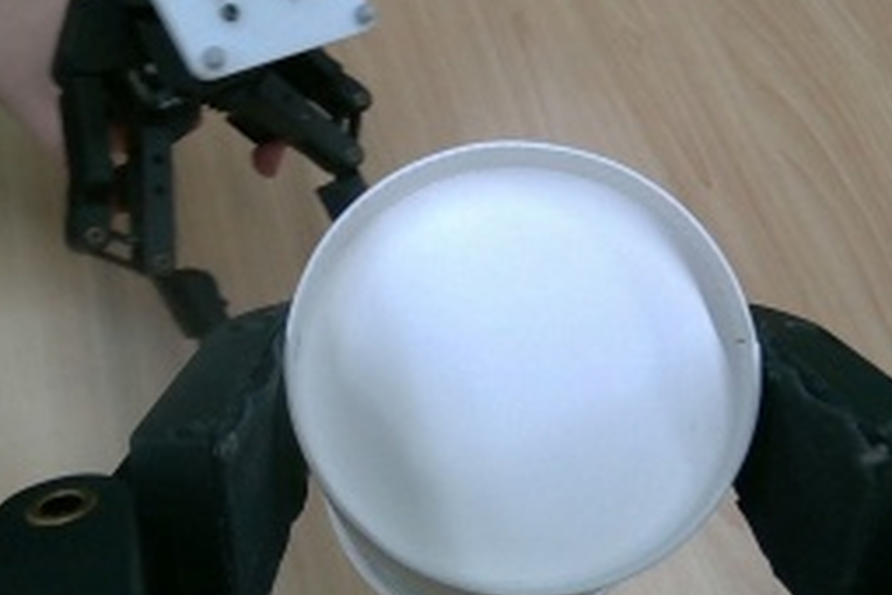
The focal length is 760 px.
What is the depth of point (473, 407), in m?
0.087
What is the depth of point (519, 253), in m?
0.094
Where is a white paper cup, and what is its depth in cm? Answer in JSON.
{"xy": [526, 351], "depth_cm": 9.0}
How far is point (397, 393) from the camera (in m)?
0.088
